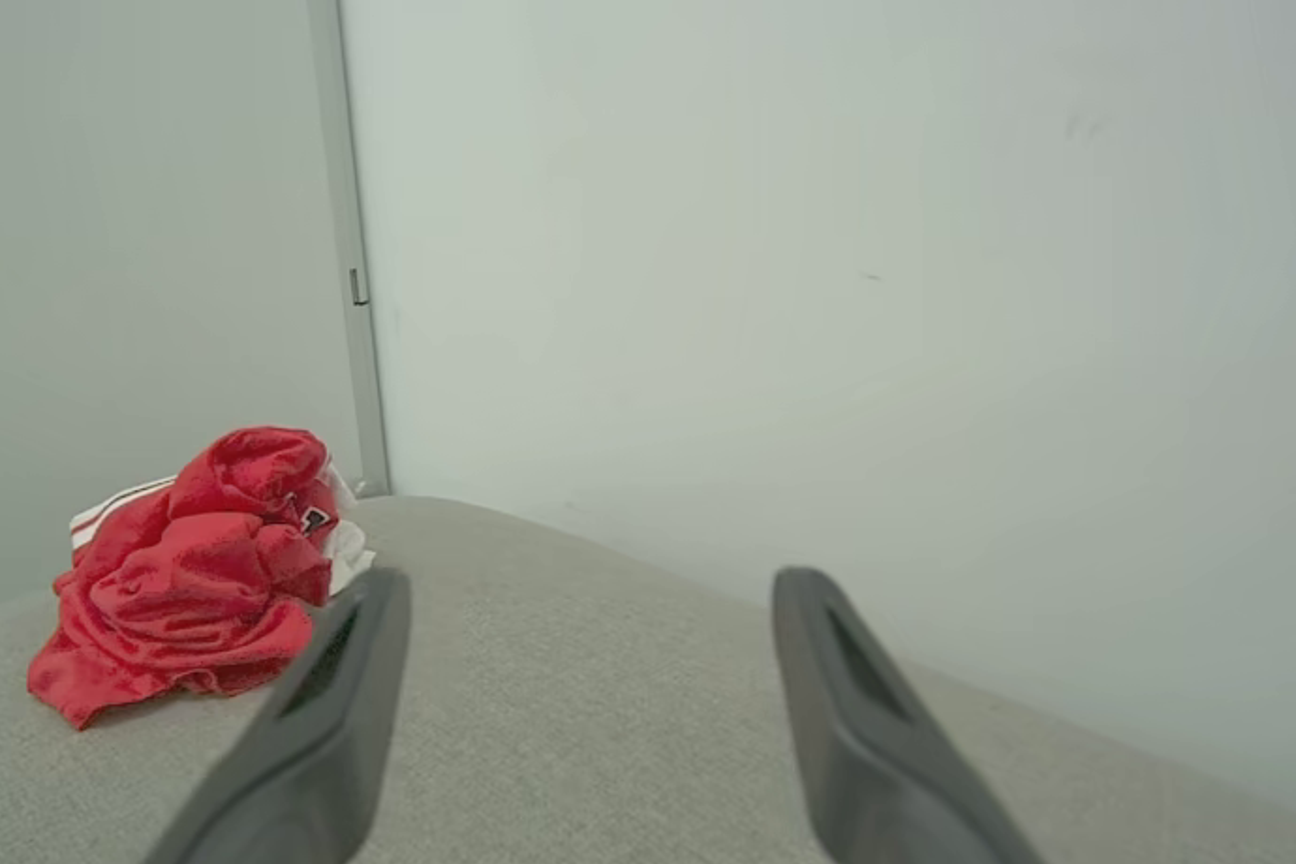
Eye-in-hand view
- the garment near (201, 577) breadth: 6 in
